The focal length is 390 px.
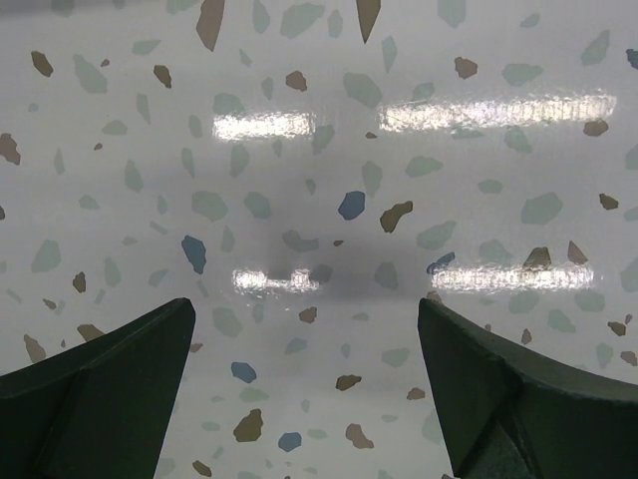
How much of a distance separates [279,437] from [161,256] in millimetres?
126

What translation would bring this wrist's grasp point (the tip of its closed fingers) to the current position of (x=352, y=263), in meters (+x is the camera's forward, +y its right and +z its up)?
(0.054, 0.022, 0.013)

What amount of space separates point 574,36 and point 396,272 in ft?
0.437

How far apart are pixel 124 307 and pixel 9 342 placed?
83 mm

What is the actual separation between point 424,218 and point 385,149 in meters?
0.039

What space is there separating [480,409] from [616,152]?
0.154 m

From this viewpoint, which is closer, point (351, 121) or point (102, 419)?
point (102, 419)

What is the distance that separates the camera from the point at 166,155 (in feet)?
0.659

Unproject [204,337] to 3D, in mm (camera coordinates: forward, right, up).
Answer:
(221, -69, -54)

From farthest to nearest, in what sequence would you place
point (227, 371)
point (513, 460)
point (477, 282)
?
1. point (227, 371)
2. point (477, 282)
3. point (513, 460)

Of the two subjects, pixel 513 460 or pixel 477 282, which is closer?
pixel 513 460

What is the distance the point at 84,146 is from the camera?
0.672 feet

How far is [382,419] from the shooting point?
22.0 centimetres

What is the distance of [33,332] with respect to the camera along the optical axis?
0.764 feet

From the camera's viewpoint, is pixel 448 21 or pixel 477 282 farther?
pixel 477 282

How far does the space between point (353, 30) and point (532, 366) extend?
0.161 metres

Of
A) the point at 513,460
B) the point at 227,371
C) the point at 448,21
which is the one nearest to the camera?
the point at 513,460

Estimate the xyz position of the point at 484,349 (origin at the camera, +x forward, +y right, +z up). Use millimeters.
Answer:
(93, 38, -26)

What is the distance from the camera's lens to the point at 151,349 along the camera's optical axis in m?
0.111

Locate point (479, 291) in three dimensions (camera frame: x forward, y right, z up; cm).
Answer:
(19.8, 7.9, -2.5)

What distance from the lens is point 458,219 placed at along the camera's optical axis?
0.629 ft

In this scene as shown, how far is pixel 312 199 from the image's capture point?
19.7 cm

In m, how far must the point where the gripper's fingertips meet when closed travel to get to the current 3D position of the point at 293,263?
0.060

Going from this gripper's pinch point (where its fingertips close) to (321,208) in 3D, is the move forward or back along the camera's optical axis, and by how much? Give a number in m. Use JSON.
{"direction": "forward", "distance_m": 0.050}

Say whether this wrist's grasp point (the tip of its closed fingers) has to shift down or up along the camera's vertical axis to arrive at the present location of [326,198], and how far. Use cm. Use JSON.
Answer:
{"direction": "up", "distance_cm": 4.7}

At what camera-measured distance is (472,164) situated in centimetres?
18.5

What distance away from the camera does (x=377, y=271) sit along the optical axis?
0.202 metres
